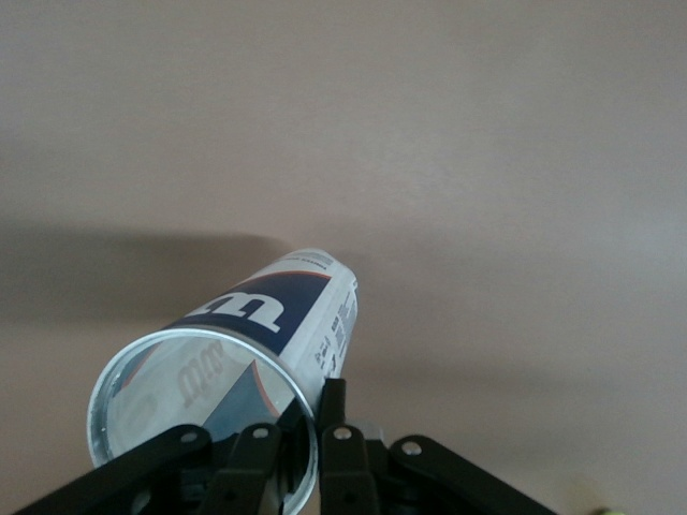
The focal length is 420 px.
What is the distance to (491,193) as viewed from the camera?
42.6 cm

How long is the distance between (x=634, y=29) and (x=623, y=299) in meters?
0.312

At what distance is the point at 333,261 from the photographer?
0.914 ft

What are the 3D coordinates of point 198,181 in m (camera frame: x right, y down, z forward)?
(-0.120, -0.065, 0.334)

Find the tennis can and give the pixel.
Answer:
(269, 343)

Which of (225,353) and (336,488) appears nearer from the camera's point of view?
(336,488)

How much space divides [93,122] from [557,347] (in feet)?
1.745

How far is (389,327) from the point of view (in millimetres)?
424

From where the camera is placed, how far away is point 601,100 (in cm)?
44.5

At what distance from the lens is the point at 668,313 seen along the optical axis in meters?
0.563

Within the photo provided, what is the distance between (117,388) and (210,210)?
0.214 metres

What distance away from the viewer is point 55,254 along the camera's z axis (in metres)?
0.313

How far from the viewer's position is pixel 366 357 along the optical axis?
423 mm

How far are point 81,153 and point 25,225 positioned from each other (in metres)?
0.067

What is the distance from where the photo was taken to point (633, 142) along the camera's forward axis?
0.473 meters

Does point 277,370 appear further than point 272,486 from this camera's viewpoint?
Yes

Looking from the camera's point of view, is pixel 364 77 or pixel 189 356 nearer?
pixel 189 356

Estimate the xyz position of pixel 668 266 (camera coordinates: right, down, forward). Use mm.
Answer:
(422, 6, 542)
